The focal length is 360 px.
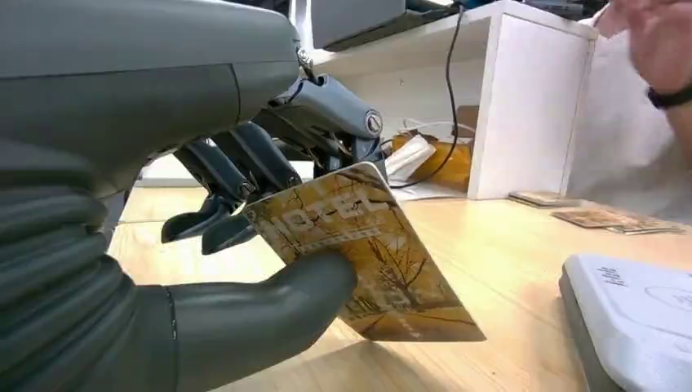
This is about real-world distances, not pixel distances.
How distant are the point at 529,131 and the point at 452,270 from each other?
37.1 centimetres

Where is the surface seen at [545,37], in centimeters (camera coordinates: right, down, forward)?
(28.7, -23.1, 50.3)

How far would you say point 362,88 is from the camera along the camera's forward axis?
1.177 meters

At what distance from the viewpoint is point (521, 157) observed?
0.537 metres

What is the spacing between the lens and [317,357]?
153 mm

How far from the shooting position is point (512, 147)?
523mm

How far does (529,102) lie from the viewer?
0.519 meters

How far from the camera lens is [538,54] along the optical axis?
0.503m

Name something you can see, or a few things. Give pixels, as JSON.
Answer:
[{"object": "yellow-brown printed card", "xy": [372, 254]}]

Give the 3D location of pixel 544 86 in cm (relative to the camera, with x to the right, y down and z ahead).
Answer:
(29.9, -16.7, 52.7)

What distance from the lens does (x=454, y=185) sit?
0.582m

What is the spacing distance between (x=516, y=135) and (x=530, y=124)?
0.032 metres

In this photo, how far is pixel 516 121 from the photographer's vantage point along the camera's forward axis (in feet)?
1.689
